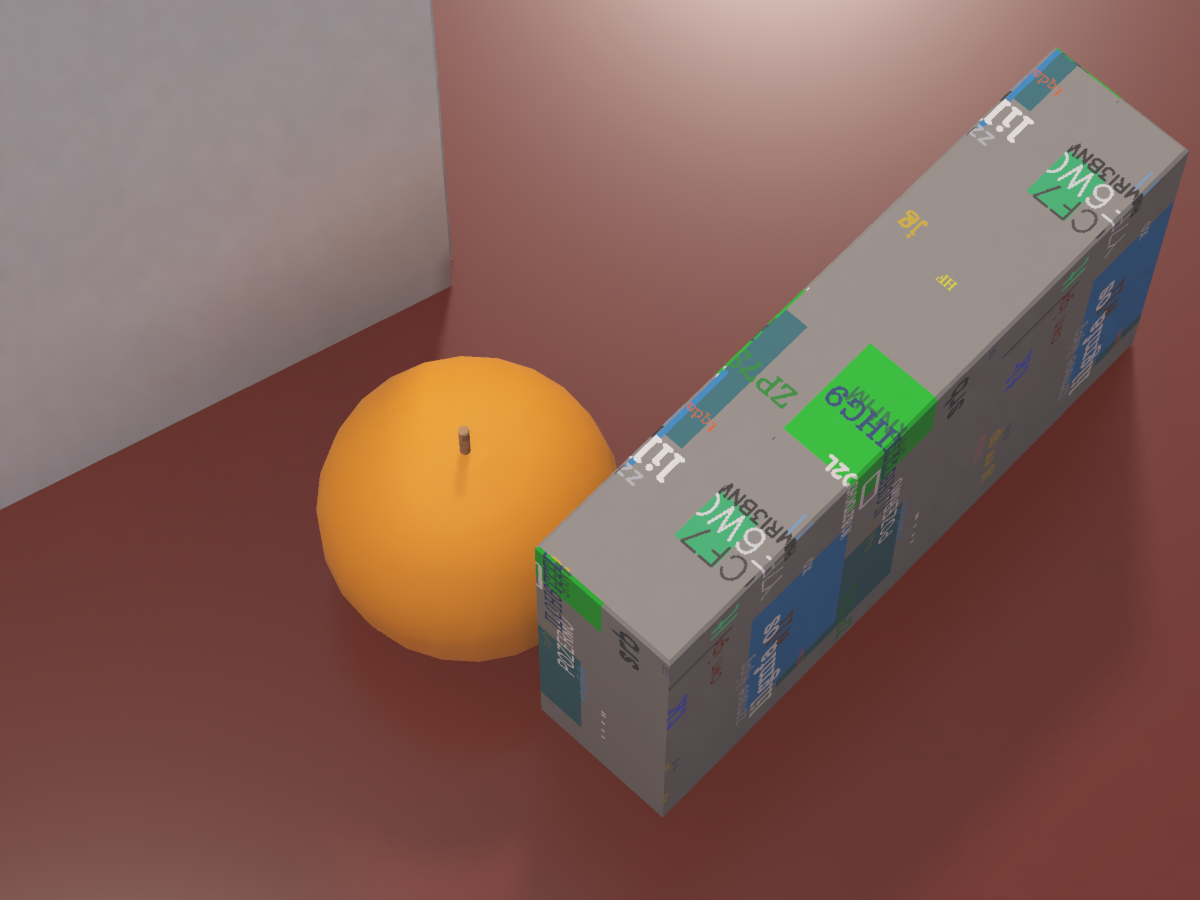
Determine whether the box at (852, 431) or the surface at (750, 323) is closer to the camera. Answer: box at (852, 431)
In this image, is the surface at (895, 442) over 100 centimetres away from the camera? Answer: No.
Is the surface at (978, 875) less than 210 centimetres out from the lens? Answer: Yes.
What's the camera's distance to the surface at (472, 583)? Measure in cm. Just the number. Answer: 83.2
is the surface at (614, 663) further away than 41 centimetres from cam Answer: Yes.
